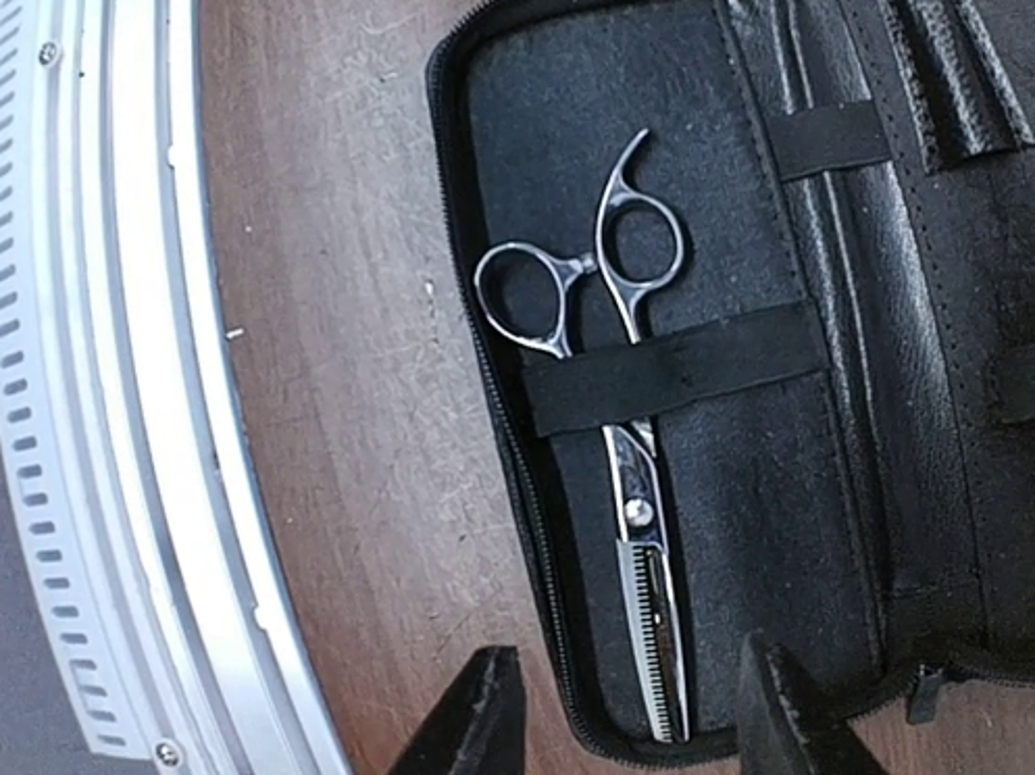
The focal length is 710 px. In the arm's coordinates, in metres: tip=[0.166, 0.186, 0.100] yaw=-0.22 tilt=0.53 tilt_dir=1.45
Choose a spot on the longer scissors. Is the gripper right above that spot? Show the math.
Longer scissors: pixel (634, 455)
Going straight down, the gripper lands at: (647, 550)
Offset right in the image ≈ -0.003 m
Offset up in the image ≈ 0.024 m
Image right, in the arm's axes = (cos(yaw), sin(yaw)) = (cos(-0.22), sin(-0.22)) = (0.976, -0.218)
Image up, in the arm's axes = (-sin(yaw), cos(yaw)) = (0.218, 0.976)
Move = offset right × image right + offset up × image up = -0.003 × (0.976, -0.218) + 0.024 × (0.218, 0.976) = (0.002, 0.024) m
New position = tip + move = (0.166, 0.186) + (0.002, 0.024) = (0.168, 0.210) m
Length of the move = √(0.002² + 0.024²) = 0.024 m
Lined up (within 0.02 m)? 0.024 ≥ 0.02, so no
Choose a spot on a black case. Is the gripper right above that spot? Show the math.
Black case: pixel (948, 378)
Going straight down, the gripper lands at: (647, 550)
Offset right in the image ≈ 0.080 m
Offset up in the image ≈ 0.040 m
Image right, in the arm's axes = (cos(yaw), sin(yaw)) = (cos(-0.22), sin(-0.22)) = (0.976, -0.218)
Image up, in the arm's axes = (-sin(yaw), cos(yaw)) = (0.218, 0.976)
Move = offset right × image right + offset up × image up = 0.080 × (0.976, -0.218) + 0.040 × (0.218, 0.976) = (0.087, 0.022) m
New position = tip + move = (0.166, 0.186) + (0.087, 0.022) = (0.253, 0.208) m
Length of the move = √(0.087² + 0.022²) = 0.090 m
Lined up (within 0.02 m)? 0.090 ≥ 0.02, so no
